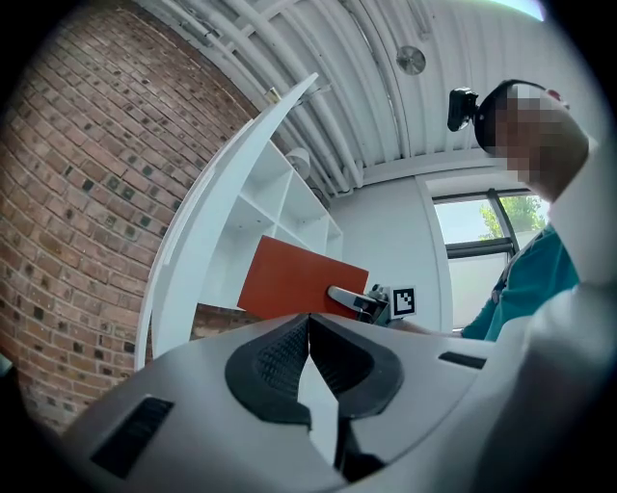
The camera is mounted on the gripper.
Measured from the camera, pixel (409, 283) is 1010 mm away.
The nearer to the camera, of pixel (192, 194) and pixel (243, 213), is pixel (192, 194).
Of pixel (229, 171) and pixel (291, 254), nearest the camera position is pixel (229, 171).
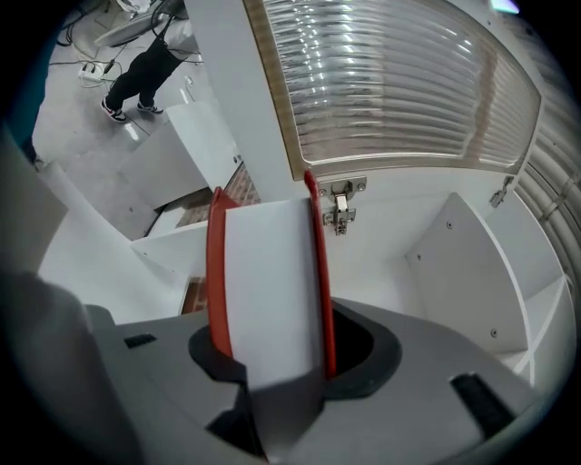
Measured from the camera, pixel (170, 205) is 874 mm away.
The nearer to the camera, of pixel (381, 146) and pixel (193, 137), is pixel (381, 146).
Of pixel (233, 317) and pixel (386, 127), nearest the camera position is pixel (233, 317).
